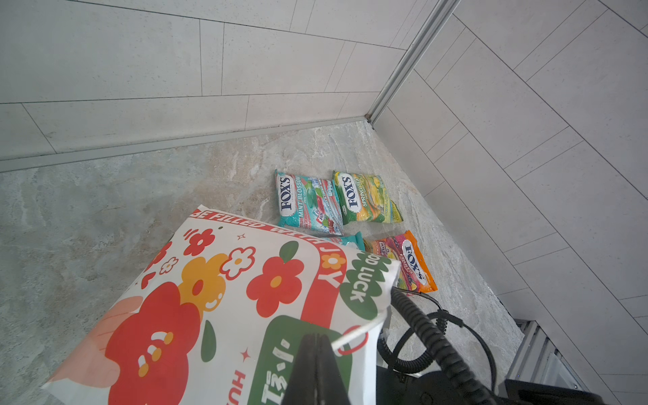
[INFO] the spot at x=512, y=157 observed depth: 56.7 cm
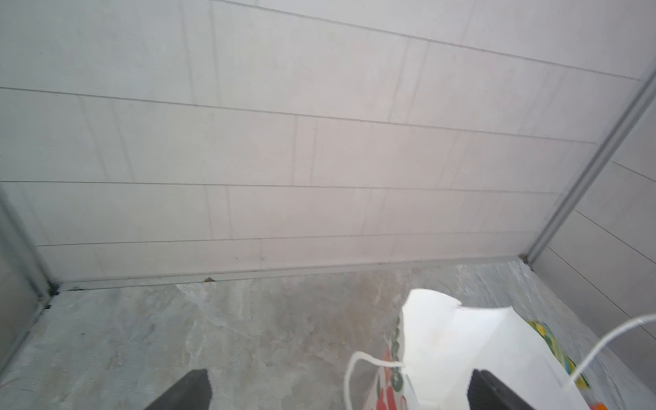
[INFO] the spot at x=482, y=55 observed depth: 49.8 cm
